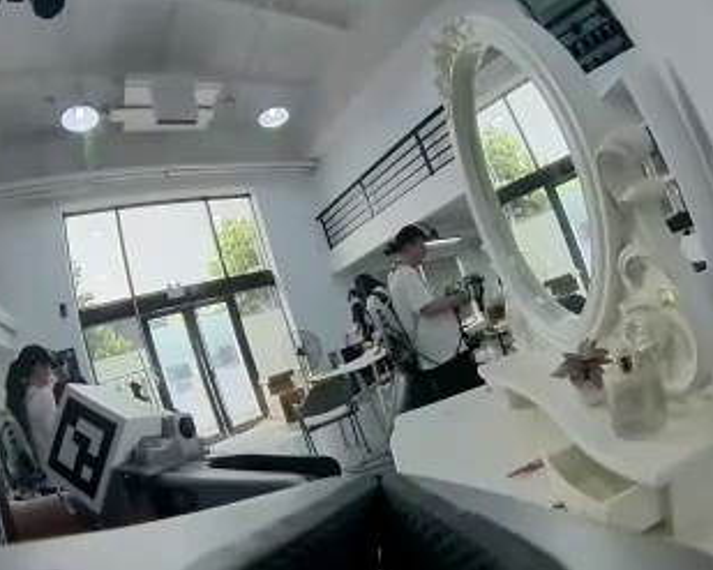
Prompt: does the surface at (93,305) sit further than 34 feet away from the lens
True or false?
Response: false

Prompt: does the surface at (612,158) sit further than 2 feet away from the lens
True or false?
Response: false

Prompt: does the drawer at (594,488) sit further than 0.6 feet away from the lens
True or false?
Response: true

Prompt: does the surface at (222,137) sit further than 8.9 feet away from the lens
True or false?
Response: true

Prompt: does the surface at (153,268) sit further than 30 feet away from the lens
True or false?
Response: false

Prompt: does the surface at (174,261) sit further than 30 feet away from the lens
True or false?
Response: false

